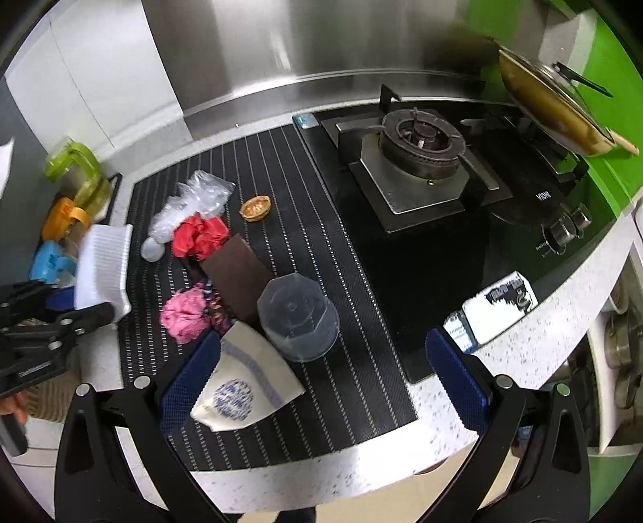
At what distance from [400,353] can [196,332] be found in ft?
0.61

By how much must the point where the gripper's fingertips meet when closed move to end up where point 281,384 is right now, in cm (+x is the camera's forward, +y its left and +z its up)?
(5.3, 3.3, -6.4)

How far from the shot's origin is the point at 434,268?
23.6 centimetres

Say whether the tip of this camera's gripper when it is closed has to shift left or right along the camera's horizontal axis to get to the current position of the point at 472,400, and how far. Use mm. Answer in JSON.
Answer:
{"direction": "right", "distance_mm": 50}

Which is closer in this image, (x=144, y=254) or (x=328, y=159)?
(x=144, y=254)

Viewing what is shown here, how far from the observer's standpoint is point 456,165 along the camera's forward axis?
0.879 feet

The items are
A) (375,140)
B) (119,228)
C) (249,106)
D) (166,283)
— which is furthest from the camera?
(249,106)

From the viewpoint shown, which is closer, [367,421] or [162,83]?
[367,421]

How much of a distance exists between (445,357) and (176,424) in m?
0.11

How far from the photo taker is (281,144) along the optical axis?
33.9 centimetres

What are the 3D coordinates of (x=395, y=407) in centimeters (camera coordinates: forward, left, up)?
(18.5, -6.6, -13.0)

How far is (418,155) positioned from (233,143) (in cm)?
28.1

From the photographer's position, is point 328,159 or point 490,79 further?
point 490,79

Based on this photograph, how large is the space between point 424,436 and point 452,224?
8.97 inches

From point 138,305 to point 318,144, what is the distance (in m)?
0.32

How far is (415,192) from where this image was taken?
27.3 cm

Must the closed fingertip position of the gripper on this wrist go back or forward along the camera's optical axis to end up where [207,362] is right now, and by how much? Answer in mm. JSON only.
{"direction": "back", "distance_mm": 38}

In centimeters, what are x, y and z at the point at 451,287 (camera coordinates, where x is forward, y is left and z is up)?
(22.6, -13.1, -2.7)

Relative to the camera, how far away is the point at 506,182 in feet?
0.95

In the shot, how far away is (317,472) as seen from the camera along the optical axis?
16.0 centimetres

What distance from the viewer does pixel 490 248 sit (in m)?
0.24

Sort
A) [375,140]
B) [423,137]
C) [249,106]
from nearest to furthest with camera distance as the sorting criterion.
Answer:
[423,137] → [375,140] → [249,106]

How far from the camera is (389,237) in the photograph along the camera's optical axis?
25.4 cm

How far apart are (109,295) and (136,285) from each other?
0.10 m

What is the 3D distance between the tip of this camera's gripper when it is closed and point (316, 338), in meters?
0.04

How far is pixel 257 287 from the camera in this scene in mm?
214

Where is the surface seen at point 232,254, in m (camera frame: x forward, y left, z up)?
(0.225, 0.084, 0.006)
